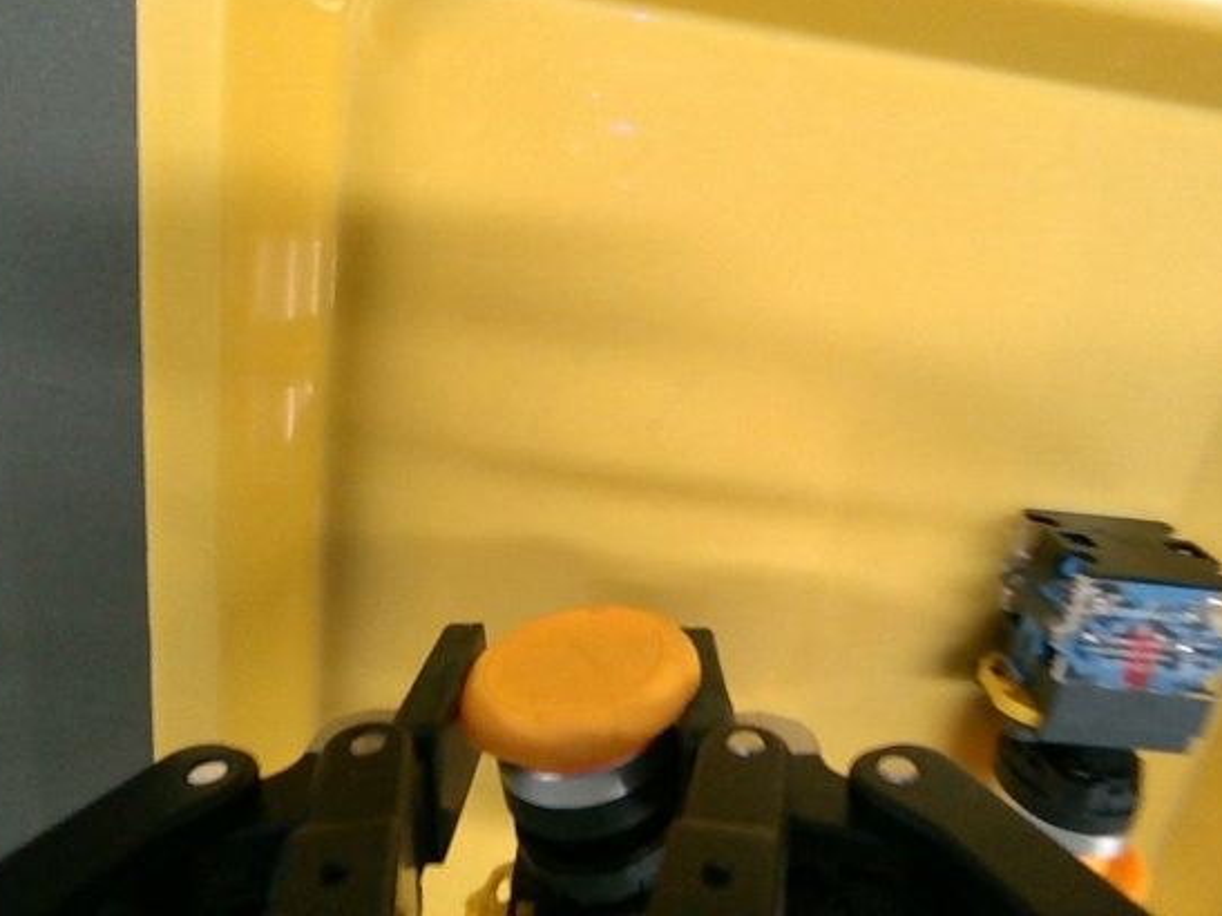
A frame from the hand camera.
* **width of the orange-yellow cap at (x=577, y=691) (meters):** 0.03
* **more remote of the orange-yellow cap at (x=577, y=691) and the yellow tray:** yellow tray
